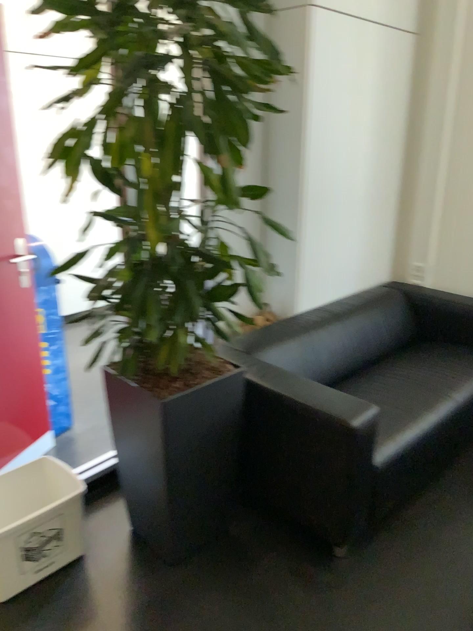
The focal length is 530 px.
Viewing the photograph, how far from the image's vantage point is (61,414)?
274 cm

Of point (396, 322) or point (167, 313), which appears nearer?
point (167, 313)

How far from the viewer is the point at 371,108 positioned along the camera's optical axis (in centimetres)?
293

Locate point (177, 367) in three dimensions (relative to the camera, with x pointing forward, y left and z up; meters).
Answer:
(1.90, 0.21, -0.21)

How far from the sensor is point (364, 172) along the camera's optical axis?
9.91ft

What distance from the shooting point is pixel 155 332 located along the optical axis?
1730mm

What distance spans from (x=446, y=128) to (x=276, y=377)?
6.62ft

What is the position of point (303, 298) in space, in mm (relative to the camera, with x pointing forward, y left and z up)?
(2898, -372, 57)

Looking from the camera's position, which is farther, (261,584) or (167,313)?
(261,584)

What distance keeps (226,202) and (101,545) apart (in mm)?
1462

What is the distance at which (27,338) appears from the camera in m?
2.46

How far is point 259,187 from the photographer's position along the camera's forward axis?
1.73 metres

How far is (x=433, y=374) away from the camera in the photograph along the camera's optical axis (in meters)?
2.73

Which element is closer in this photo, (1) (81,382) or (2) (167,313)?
(2) (167,313)

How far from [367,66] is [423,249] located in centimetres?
119

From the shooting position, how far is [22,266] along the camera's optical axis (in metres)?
2.38

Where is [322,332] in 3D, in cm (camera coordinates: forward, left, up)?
(265, -44, -12)

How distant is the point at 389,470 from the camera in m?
2.05

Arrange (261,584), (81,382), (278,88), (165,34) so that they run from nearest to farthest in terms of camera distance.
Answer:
(165,34) < (261,584) < (278,88) < (81,382)

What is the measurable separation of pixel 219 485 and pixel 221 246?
39.0 inches

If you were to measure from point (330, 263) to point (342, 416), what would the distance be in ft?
4.22

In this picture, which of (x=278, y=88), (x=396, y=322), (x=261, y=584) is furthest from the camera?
(x=396, y=322)

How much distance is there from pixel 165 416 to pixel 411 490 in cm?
115
